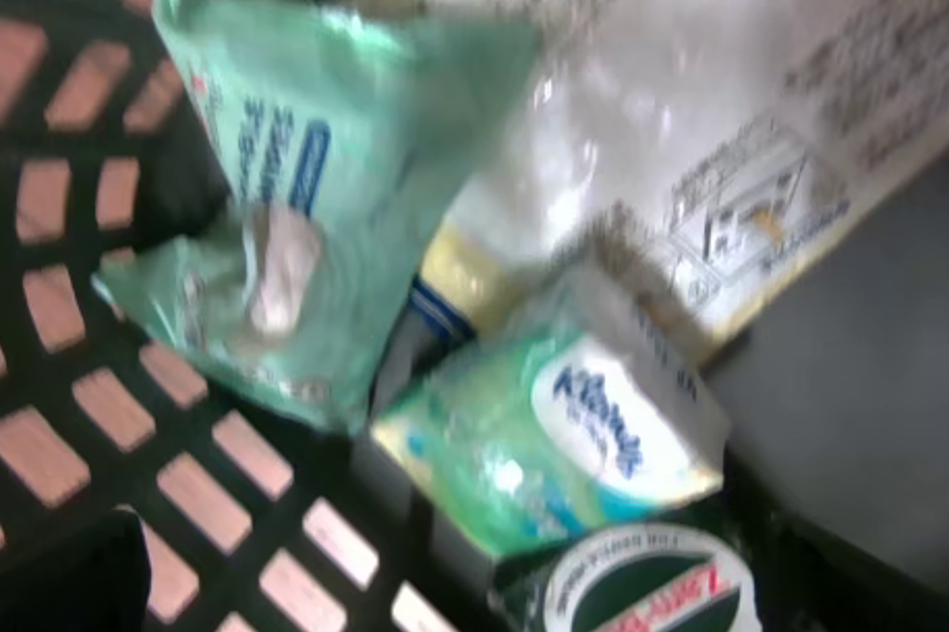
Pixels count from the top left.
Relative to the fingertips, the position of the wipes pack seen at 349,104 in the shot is higher.
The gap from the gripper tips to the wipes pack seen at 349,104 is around 8.0 centimeters.
